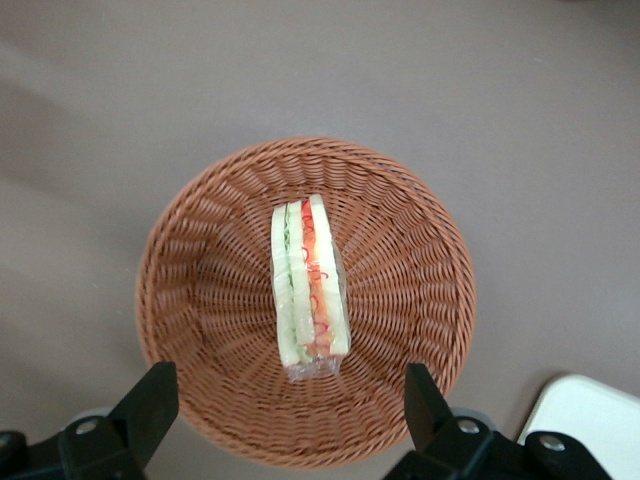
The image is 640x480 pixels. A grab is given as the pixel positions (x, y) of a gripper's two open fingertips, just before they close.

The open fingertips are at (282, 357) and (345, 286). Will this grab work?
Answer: No

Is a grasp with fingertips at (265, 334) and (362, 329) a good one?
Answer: Yes

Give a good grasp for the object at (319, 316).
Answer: [[264, 313], [358, 314]]

